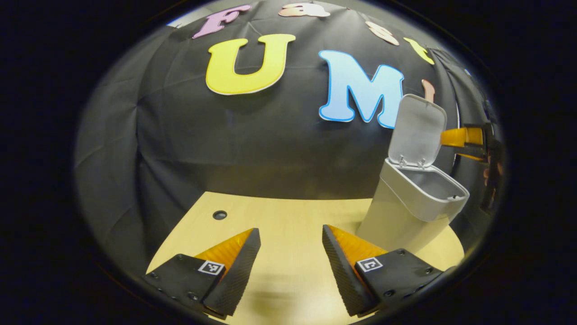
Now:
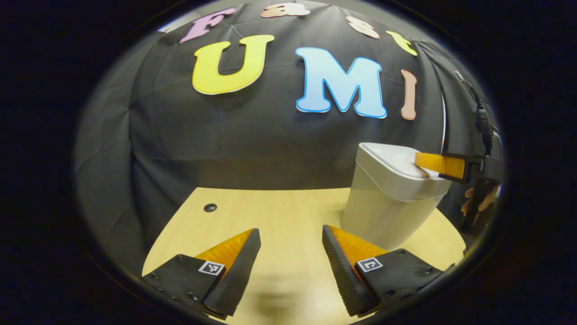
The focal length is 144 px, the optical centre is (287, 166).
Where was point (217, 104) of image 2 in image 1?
[233, 105]
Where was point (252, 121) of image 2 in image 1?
[270, 126]
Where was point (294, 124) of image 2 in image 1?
[314, 132]
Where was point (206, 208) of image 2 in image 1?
[216, 215]
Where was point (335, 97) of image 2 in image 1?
[359, 106]
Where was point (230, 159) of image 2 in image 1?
[244, 165]
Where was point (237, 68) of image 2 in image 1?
[256, 67]
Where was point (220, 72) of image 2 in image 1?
[236, 71]
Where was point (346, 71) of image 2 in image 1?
[370, 79]
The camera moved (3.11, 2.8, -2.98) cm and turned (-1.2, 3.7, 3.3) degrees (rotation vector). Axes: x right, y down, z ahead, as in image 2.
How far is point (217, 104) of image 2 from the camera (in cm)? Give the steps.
In image 1: (233, 105)
Lens distortion: too large to triangulate
Estimated depth ≈ 43.2 cm
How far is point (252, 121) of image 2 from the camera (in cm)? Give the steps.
In image 1: (270, 126)
Lens distortion: too large to triangulate
Estimated depth ≈ 47.7 cm
